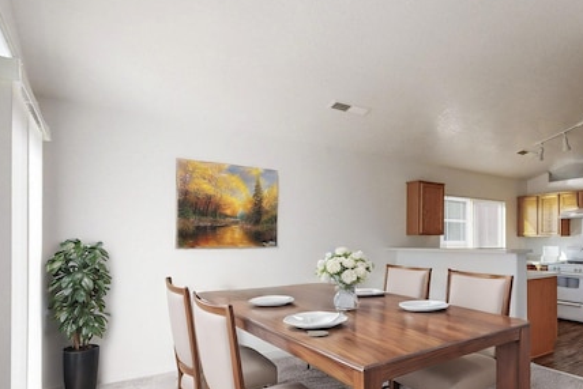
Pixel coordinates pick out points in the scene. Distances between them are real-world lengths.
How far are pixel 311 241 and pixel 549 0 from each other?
10.6ft

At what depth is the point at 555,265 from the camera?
6367 mm

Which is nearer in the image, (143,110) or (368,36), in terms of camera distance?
(368,36)

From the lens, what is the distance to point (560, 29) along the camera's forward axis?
127 inches

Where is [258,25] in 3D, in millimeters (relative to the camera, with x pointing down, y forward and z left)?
(-1143, 2944, 221)

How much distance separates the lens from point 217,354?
187 cm

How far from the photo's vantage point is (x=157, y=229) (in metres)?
4.05

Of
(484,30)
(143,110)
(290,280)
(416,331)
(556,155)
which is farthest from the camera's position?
(556,155)

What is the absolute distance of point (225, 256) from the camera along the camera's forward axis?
439 centimetres

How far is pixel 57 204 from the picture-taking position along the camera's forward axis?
12.0 feet

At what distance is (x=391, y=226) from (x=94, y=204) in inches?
143

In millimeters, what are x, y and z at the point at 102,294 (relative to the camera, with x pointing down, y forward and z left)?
(779, 3547, 1466)

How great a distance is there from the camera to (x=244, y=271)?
450cm

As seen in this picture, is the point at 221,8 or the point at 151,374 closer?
the point at 221,8

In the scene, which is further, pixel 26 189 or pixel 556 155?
pixel 556 155

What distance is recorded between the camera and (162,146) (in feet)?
13.5

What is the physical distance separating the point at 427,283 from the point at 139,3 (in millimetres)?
2712

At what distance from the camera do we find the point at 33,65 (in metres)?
3.21

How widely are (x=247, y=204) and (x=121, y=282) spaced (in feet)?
4.45

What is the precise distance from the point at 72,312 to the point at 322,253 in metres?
2.64

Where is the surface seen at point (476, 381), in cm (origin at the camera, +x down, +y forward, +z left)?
(99, 229, -98)

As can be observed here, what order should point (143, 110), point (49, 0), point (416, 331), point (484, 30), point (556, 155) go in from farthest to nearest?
point (556, 155) → point (143, 110) → point (484, 30) → point (49, 0) → point (416, 331)

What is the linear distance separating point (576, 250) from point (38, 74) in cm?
746
